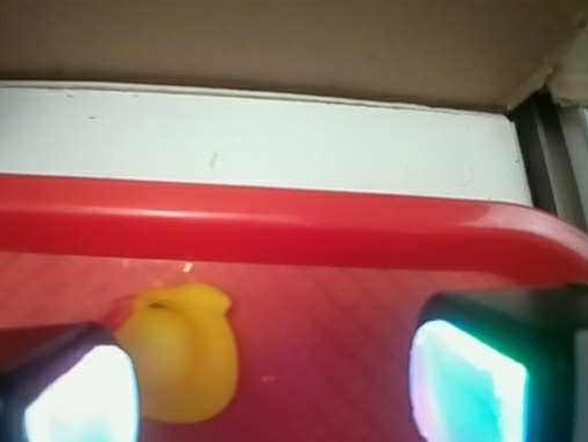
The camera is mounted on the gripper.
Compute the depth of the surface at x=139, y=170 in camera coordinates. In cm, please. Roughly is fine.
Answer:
12 centimetres.
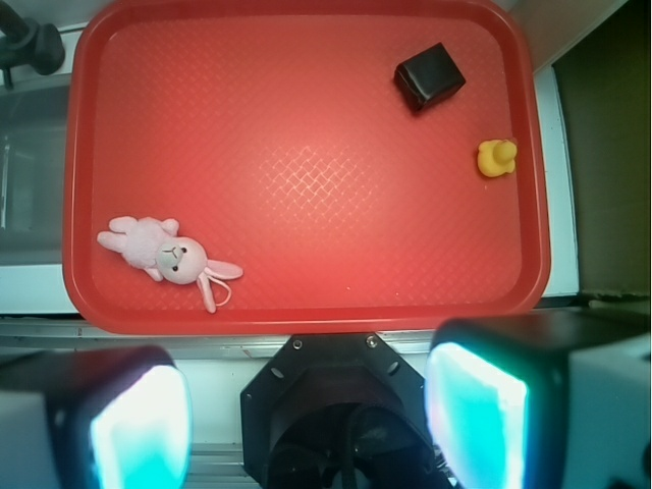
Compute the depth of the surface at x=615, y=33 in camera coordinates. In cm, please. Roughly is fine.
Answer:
24 centimetres.
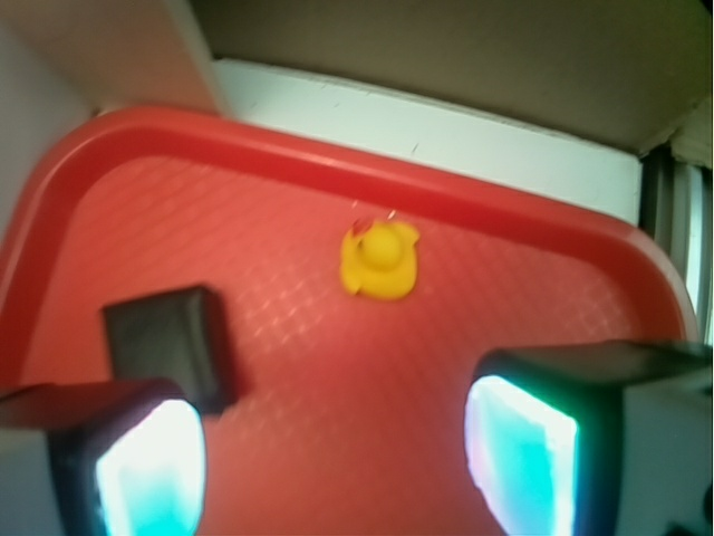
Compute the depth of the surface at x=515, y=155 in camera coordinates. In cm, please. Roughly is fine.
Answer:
18 centimetres.
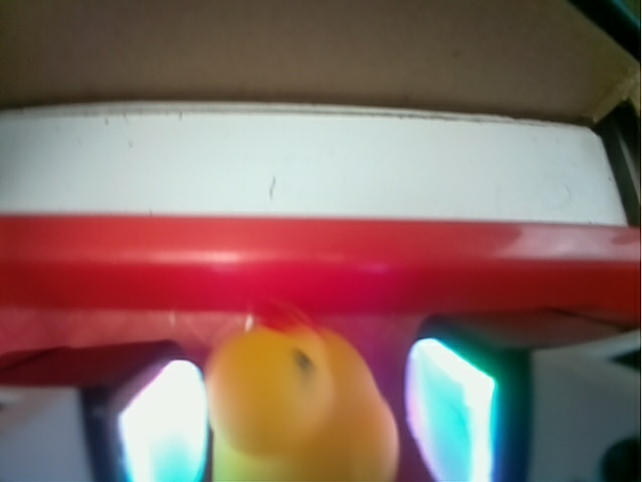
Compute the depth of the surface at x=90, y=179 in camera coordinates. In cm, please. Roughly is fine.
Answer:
9 centimetres.
